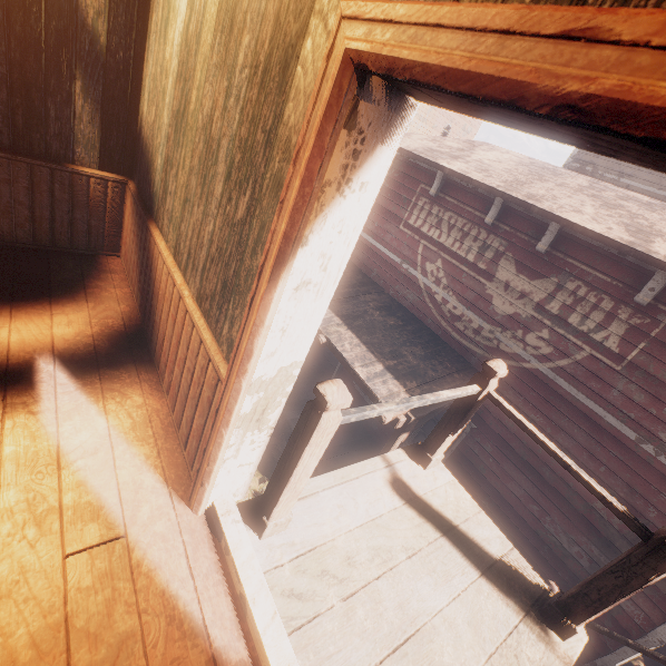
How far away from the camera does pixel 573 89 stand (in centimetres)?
56

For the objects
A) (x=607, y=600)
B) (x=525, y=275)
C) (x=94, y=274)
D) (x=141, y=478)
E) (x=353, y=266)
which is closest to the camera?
(x=141, y=478)

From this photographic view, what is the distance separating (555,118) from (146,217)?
309cm

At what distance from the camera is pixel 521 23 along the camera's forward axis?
613 mm

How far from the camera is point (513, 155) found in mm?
7994

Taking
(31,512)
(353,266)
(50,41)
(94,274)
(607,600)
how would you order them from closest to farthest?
(31,512)
(607,600)
(50,41)
(94,274)
(353,266)

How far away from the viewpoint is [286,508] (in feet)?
6.92

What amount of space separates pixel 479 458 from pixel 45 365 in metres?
6.90

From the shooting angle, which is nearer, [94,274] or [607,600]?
[607,600]

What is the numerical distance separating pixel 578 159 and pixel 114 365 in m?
15.9

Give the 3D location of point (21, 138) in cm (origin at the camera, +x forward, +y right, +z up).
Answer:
(296, -263, 164)

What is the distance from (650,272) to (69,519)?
672cm

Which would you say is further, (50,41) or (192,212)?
(50,41)

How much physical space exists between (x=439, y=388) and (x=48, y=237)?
5741 millimetres

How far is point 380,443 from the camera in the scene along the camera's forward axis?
29.0 feet

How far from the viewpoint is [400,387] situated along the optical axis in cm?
607

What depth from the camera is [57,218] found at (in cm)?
339

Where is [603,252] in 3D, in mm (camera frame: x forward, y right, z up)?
(5338, 4001, 1196)

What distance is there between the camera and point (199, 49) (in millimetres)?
2037

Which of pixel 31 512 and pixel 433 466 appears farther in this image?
pixel 433 466

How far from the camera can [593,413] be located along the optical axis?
5.47 m

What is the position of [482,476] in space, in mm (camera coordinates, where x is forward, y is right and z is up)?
(6844, 2848, -2724)

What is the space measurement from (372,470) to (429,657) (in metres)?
1.18
